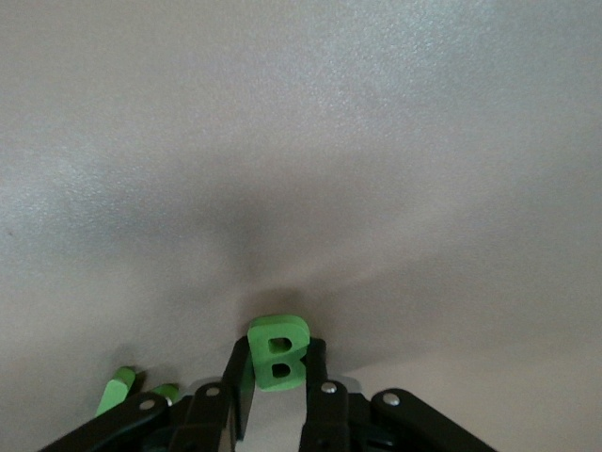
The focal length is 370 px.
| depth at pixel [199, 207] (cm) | 14.0 |
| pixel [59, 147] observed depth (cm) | 13.4 |
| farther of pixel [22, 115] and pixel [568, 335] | pixel [568, 335] |
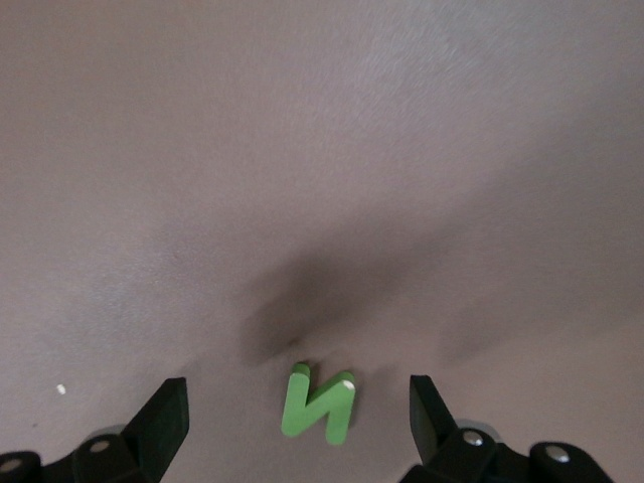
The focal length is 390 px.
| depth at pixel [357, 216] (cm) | 16.5 |
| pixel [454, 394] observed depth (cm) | 17.7 |
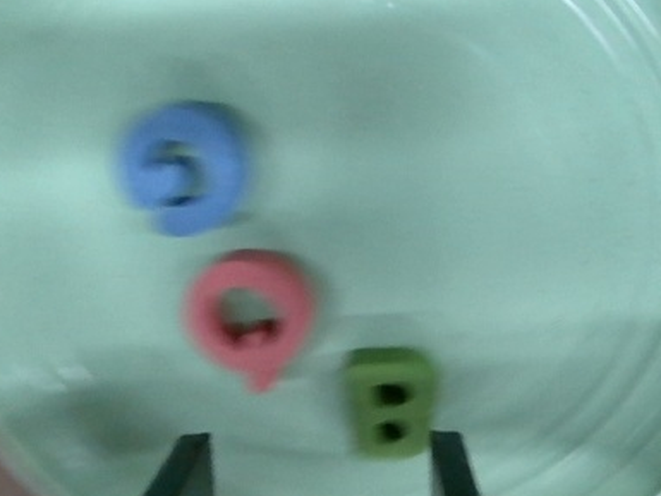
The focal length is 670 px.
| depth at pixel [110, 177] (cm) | 16.8 |
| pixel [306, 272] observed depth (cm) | 17.1 |
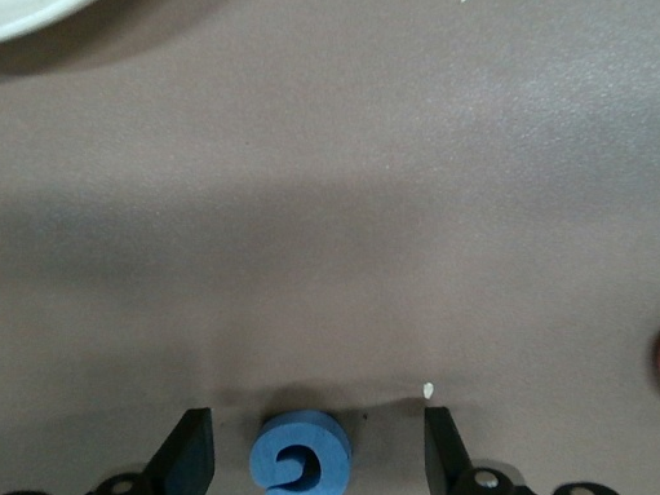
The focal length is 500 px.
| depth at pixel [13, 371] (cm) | 16.5 |
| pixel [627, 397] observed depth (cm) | 15.2 |
